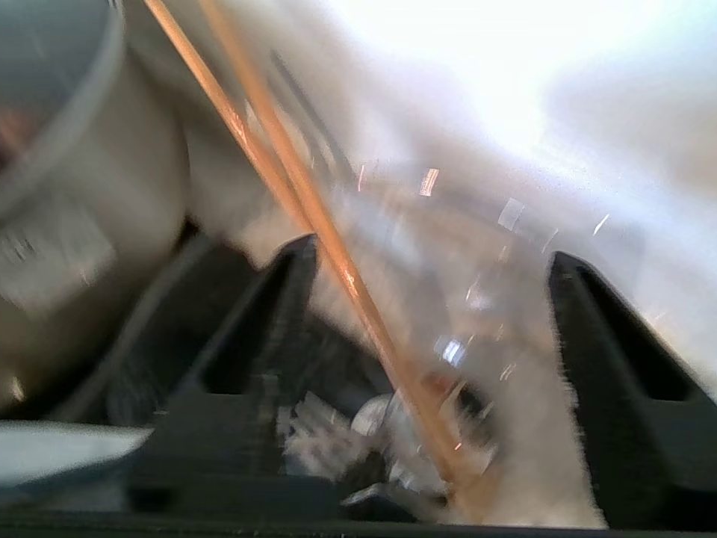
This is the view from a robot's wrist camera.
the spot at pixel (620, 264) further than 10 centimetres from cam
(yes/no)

Yes.

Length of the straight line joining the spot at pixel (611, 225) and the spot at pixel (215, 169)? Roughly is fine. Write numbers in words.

Twenty centimetres.

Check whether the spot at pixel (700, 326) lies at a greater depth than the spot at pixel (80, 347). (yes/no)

No.

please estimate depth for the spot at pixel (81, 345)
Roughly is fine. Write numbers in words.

Twenty-three centimetres.

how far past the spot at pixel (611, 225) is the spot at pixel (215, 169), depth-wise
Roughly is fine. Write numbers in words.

Ten centimetres.

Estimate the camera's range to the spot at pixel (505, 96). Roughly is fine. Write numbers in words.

Seventeen centimetres.

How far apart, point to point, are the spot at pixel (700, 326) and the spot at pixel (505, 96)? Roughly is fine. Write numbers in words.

Eleven centimetres.

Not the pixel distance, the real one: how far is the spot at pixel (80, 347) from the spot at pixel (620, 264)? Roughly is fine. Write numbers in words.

Twenty-four centimetres.

